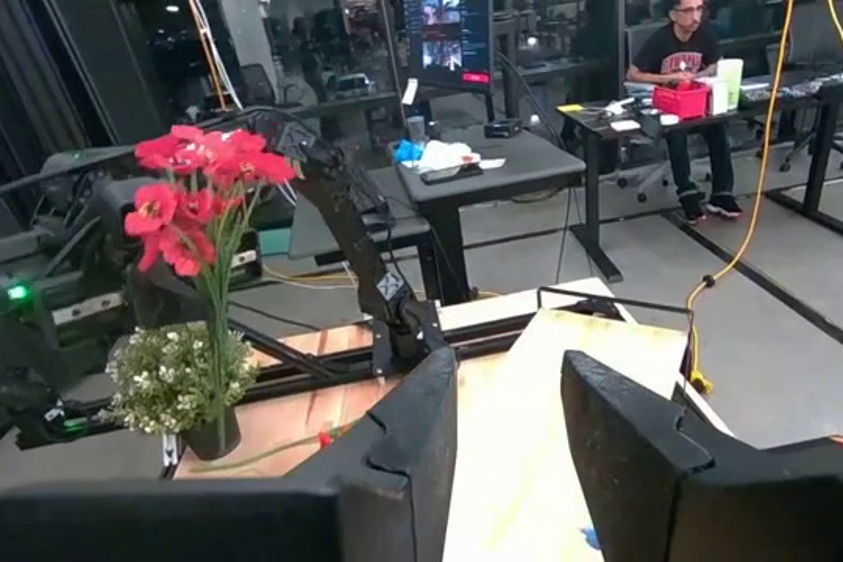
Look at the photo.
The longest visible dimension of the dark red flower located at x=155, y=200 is 47 millimeters.
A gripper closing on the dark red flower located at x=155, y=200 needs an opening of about 30 millimeters.
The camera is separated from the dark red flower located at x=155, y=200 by 405 millimeters.
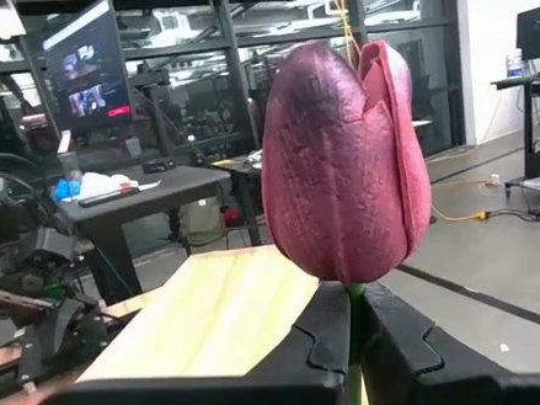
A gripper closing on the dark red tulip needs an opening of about 37 millimeters.
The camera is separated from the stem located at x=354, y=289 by 94 millimeters.
